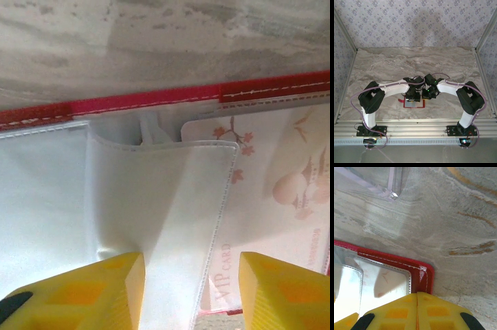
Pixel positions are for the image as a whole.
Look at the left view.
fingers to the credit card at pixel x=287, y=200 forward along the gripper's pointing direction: 0.015 m
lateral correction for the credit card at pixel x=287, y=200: Right
